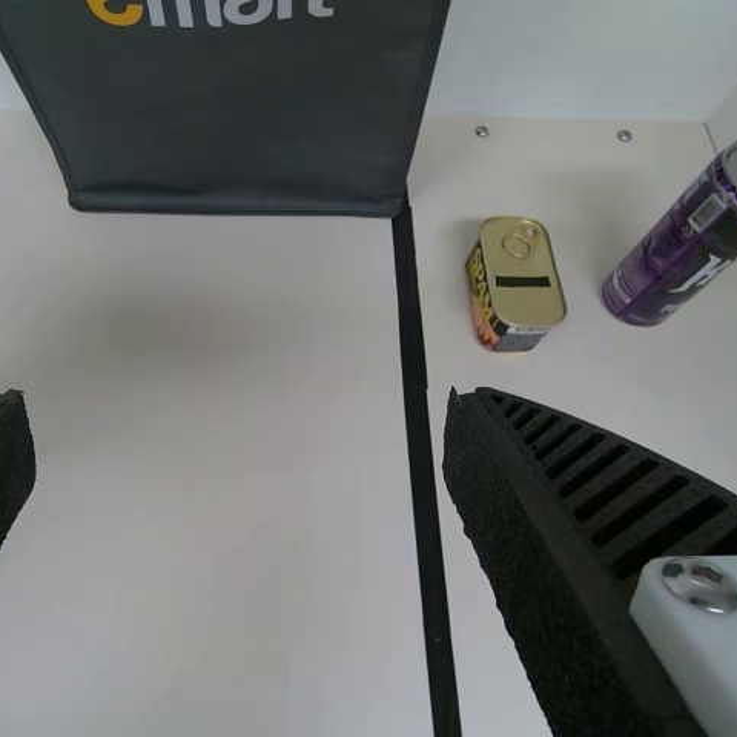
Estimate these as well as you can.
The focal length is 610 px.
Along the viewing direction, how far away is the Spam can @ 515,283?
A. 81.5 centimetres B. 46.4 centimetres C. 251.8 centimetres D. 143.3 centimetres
B
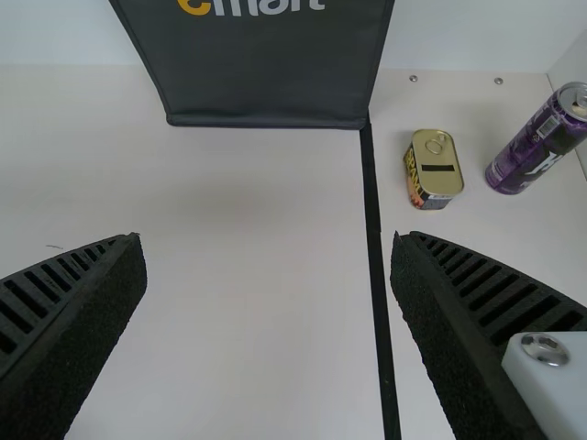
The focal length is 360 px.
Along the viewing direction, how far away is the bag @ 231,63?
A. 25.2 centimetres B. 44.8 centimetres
B
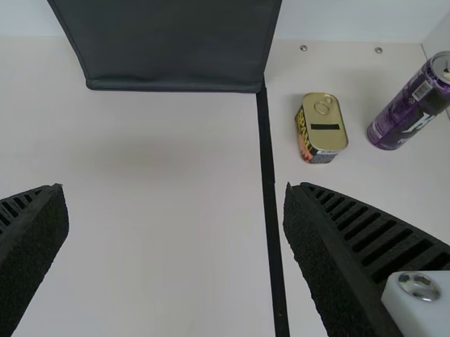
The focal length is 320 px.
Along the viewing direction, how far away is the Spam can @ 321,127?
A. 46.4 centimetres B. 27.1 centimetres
A
